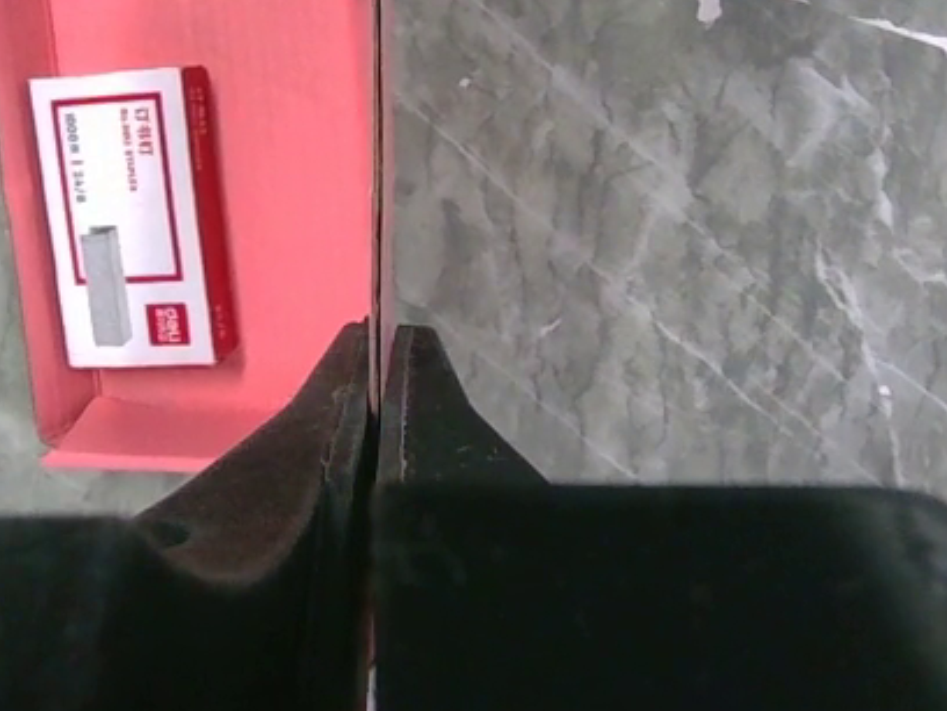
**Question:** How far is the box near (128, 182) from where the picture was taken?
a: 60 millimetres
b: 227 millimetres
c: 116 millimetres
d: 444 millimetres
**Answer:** b

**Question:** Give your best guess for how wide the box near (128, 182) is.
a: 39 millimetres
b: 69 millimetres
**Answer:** a

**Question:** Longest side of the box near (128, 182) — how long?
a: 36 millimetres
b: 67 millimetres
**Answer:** b

